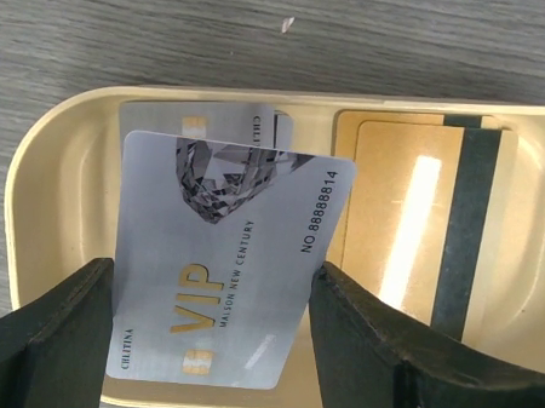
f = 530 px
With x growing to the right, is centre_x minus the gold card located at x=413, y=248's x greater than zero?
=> no
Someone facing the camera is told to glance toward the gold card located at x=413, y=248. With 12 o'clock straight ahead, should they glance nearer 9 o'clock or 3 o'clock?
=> 9 o'clock
